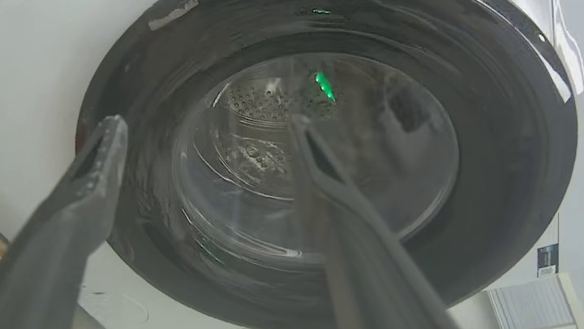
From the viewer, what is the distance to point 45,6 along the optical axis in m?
0.32

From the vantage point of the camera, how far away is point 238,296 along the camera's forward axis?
54.4 centimetres

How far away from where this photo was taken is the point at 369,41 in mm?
326

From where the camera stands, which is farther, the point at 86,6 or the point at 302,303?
the point at 302,303

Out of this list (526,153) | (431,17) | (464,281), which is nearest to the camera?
(431,17)

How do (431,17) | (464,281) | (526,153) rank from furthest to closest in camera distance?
(464,281) → (526,153) → (431,17)

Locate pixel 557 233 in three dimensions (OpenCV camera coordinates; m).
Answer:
(0.324, 0.082, 0.566)

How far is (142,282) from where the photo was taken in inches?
23.51

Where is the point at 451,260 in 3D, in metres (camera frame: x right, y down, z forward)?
(0.172, 0.103, 0.495)

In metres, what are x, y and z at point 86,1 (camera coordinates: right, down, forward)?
(-0.183, -0.145, 0.317)

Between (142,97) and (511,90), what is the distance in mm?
312

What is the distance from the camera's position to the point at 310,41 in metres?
0.33

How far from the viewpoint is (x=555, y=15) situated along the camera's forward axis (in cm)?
37.6

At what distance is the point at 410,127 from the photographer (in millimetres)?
437

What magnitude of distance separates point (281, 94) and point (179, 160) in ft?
0.42

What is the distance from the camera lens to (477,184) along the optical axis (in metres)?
0.44

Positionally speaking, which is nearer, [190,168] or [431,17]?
[431,17]

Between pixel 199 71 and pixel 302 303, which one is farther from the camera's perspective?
pixel 302 303

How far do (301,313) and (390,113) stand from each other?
0.938 ft

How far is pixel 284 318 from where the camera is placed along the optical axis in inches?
21.98

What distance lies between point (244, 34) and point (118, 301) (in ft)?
1.72

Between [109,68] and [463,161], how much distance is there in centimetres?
35.4

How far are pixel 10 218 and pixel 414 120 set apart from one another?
0.54 m
